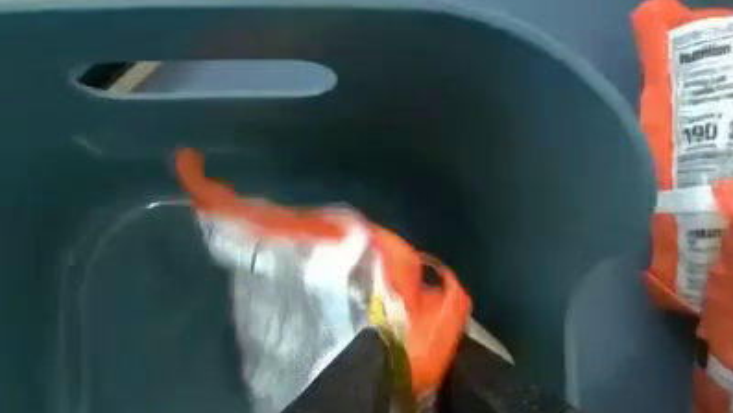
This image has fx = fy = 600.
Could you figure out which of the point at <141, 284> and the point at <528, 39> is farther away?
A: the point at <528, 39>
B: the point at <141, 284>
B
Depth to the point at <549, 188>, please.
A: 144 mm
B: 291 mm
A
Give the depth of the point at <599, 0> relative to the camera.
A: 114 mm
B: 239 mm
B
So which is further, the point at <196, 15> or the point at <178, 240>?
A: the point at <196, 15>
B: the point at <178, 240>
B
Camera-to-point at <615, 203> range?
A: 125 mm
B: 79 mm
A
